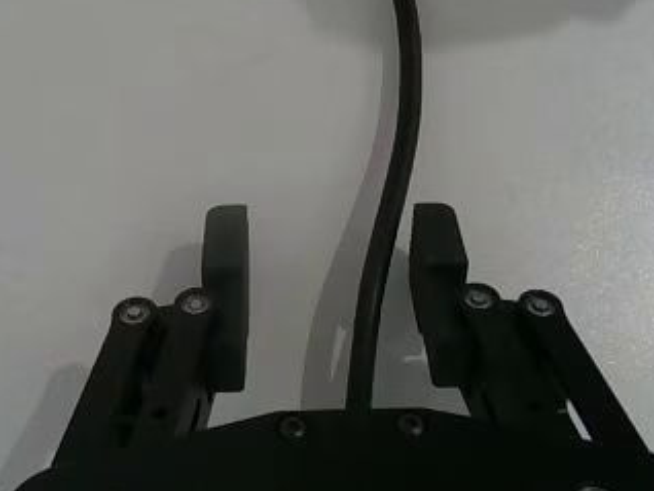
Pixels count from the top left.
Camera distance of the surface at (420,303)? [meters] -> approx. 0.162 m
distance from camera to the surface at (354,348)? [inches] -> approx. 6.9 in
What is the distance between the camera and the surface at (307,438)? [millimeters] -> approx. 112 mm
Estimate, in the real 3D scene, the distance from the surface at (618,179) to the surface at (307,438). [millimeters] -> approx. 115 mm
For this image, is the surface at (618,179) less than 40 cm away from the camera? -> yes
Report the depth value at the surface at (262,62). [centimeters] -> approx. 19.6 cm
